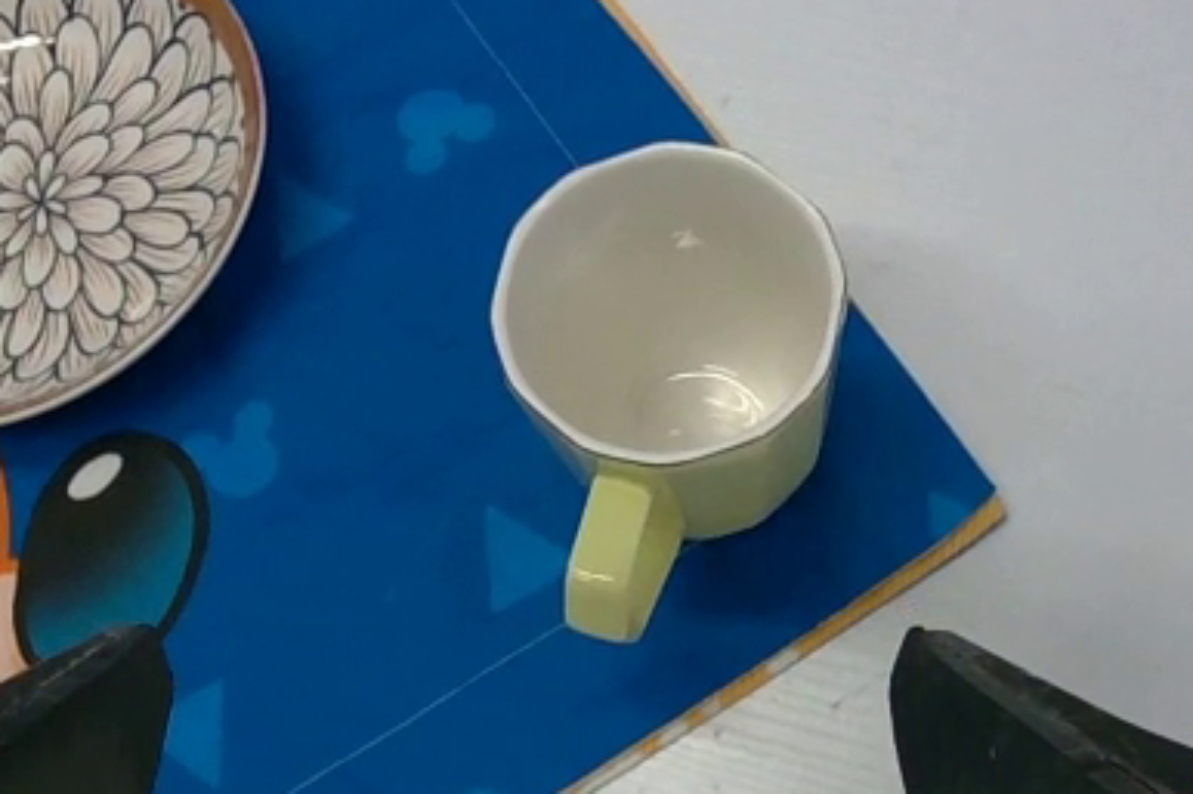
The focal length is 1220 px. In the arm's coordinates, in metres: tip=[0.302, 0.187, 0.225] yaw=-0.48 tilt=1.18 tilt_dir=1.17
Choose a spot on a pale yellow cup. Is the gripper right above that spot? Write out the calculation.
Pale yellow cup: at (672, 285)
Spot straight below the gripper: (686, 787)
Error right in the image ≈ 0.008 m
Error up in the image ≈ 0.127 m
Image right, in the arm's axes = (cos(yaw), sin(yaw)) = (cos(-0.48), sin(-0.48)) = (0.887, -0.462)
Image up, in the arm's axes = (-sin(yaw), cos(yaw)) = (0.462, 0.887)
Move = error right × image right + error up × image up = 0.008 × (0.887, -0.462) + 0.127 × (0.462, 0.887) = (0.066, 0.109) m
Goal = tip + move = (0.302, 0.187) + (0.066, 0.109) = (0.368, 0.296) m
Distance to move = √(0.066² + 0.109²) = 0.127 m
Lined up (within 0.02 m)? 0.127 ≥ 0.02, so no
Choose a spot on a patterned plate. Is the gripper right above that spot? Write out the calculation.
Patterned plate: at (13, 177)
Spot straight below the gripper: (686, 787)
Error right in the image ≈ -0.246 m
Error up in the image ≈ 0.233 m
Image right, in the arm's axes = (cos(yaw), sin(yaw)) = (cos(-0.48), sin(-0.48)) = (0.887, -0.462)
Image up, in the arm's axes = (-sin(yaw), cos(yaw)) = (0.462, 0.887)
Move = error right × image right + error up × image up = -0.246 × (0.887, -0.462) + 0.233 × (0.462, 0.887) = (-0.111, 0.320) m
Goal = tip + move = (0.302, 0.187) + (-0.111, 0.320) = (0.191, 0.507) m
Distance to move = √((-0.111)² + 0.320²) = 0.339 m
Lined up (within 0.02 m)? 0.339 ≥ 0.02, so no
